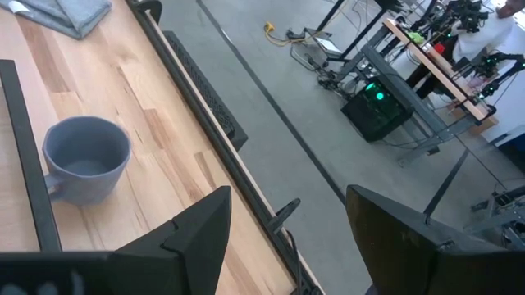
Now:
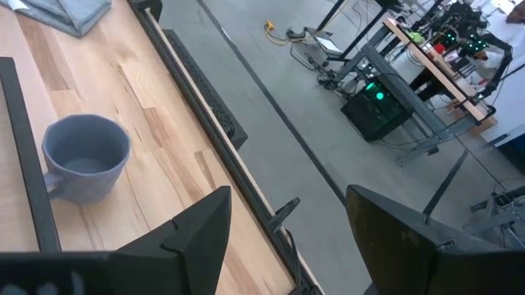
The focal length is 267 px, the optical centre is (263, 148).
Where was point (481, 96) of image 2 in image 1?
[481, 95]
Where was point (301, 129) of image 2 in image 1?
[301, 130]
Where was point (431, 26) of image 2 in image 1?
[431, 26]
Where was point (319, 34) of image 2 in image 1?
[319, 35]
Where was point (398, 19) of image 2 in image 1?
[397, 19]
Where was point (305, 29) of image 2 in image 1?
[305, 29]
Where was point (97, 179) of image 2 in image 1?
[97, 181]
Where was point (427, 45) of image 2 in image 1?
[427, 45]
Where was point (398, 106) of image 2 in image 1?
[398, 106]
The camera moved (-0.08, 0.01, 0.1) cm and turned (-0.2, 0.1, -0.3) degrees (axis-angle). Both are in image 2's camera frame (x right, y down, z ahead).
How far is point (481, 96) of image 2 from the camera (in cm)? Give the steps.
In image 1: (481, 95)
Lens distortion: small
Without the rotation = (481, 95) rotated by (0.2, -0.1, 0.3) degrees = (481, 95)
Disparity in y = 95 - 96 = -1 px, too small to triangulate
Estimated depth ~ 235.3 cm
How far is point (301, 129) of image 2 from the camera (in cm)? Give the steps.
In image 1: (301, 130)
Lens distortion: small
Without the rotation = (301, 130) rotated by (0.2, -0.1, 0.3) degrees = (301, 129)
Disparity in x = 301 - 301 = 0 px, too small to triangulate
Estimated depth ~ 219.0 cm
